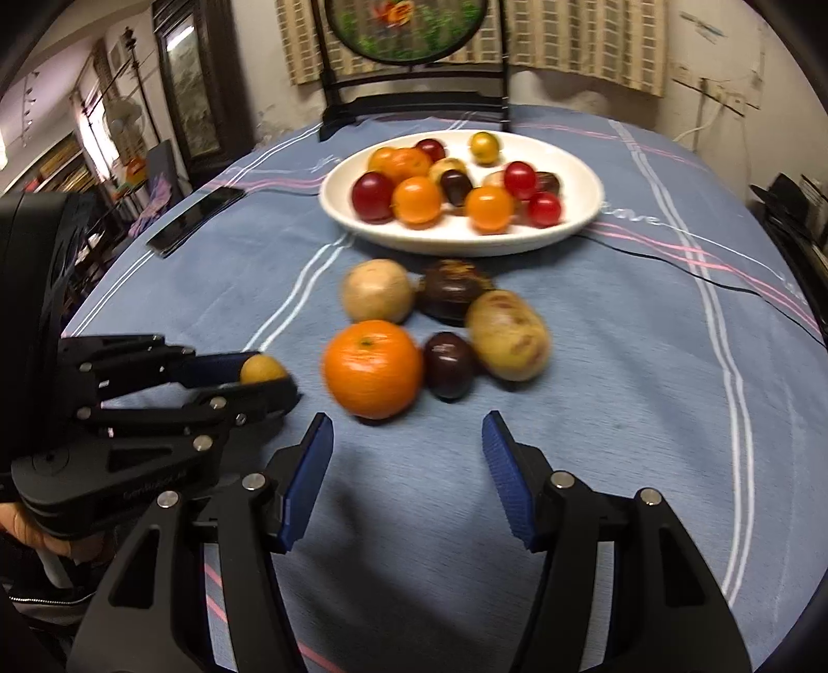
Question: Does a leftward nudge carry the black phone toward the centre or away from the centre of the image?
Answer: away from the centre

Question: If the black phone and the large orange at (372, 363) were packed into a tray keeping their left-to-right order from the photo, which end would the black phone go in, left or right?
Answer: left

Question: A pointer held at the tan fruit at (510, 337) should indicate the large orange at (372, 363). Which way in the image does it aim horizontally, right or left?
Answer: left

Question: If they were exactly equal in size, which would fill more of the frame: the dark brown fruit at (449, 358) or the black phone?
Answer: the dark brown fruit

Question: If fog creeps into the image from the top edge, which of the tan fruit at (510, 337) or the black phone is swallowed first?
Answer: the black phone

